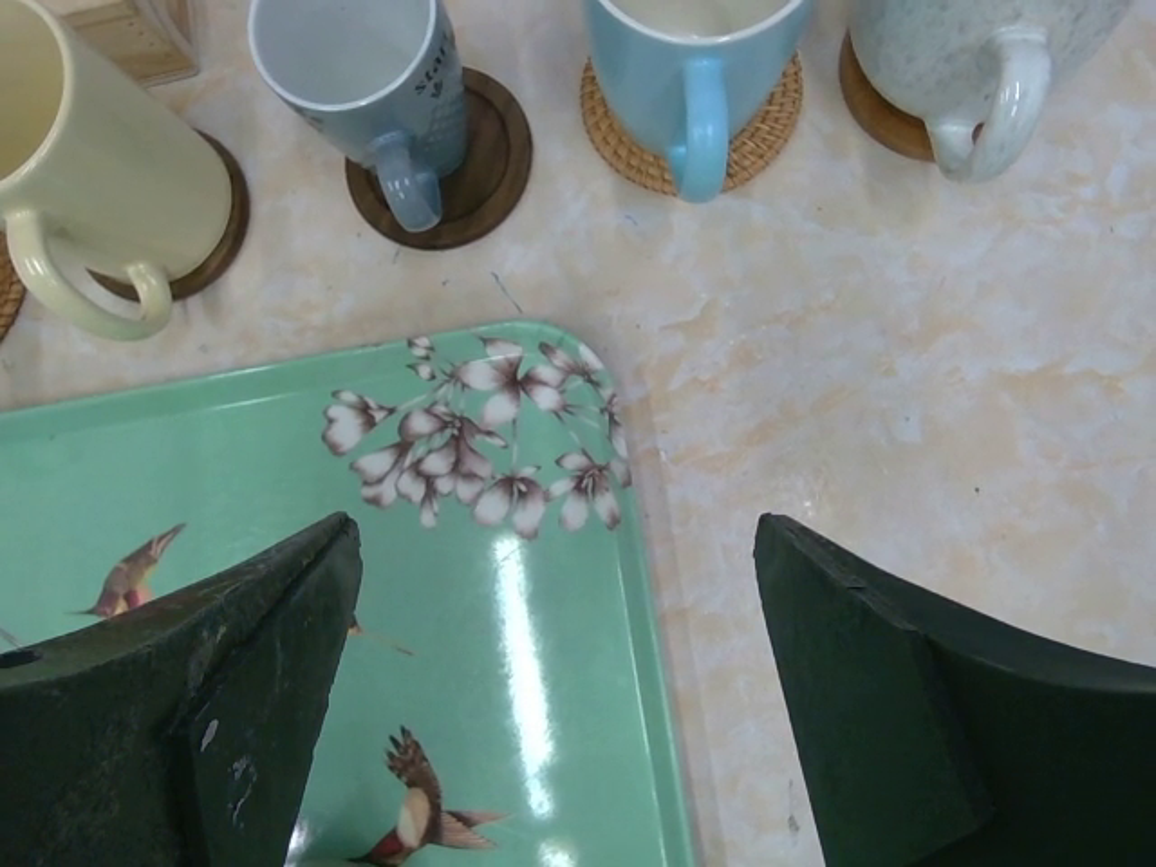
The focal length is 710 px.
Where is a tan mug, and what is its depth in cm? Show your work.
Position in the image: (114, 185)
Opposite edges: (9, 253), (141, 90)
Span in pixels = √((141 - 9)² + (253 - 90)²) = 210 px
Real span ≈ 8.3 cm
Distance = focal length × real span / span in pixels = 710 × 8.3 / 210 = 28.1 cm
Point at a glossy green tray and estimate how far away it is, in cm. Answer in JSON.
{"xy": [472, 447], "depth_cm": 31.6}
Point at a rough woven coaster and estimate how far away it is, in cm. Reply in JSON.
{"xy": [13, 307], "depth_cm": 34.4}
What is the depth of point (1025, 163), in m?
0.308
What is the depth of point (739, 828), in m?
0.293
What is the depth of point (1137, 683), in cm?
6.2
